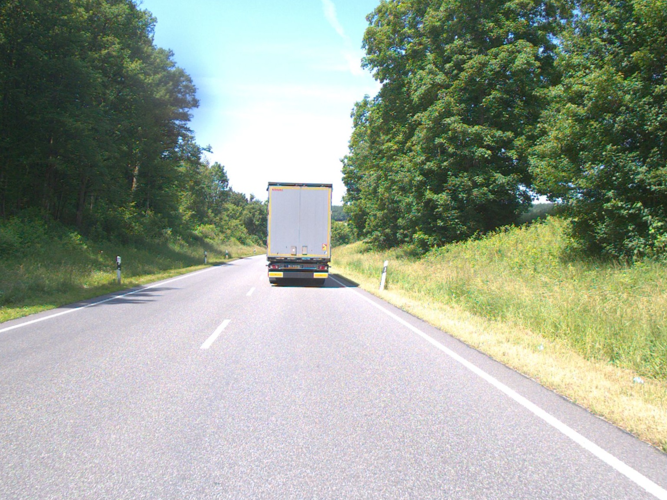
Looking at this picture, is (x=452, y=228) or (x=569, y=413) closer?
(x=569, y=413)

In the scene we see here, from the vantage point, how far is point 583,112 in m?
18.4

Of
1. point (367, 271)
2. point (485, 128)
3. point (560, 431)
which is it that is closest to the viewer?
point (560, 431)

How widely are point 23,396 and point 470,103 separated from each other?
35027mm

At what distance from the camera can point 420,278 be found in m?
28.4

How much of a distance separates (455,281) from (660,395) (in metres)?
13.8

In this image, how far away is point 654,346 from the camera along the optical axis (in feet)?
30.9

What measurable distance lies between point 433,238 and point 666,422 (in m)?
33.4

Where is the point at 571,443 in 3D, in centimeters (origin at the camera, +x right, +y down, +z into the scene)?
(191, 148, 571)

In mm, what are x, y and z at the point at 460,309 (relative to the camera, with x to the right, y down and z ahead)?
(3439, 1539, 19160)

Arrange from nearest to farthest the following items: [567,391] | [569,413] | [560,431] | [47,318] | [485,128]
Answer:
1. [560,431]
2. [569,413]
3. [567,391]
4. [47,318]
5. [485,128]

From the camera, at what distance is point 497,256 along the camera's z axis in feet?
91.2

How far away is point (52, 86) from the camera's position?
41.9 meters

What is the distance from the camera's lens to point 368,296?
2350 cm

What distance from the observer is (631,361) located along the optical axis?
9983mm

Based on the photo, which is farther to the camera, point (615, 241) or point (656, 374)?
point (615, 241)

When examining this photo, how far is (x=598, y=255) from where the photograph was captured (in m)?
20.9

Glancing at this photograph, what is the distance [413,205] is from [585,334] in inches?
1242

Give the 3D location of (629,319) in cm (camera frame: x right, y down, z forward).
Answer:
(450, 101, 1083)

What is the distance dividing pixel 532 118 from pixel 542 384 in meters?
33.3

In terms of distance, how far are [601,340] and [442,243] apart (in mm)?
28135

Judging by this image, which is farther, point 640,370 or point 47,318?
point 47,318

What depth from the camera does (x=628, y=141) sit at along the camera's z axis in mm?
19617
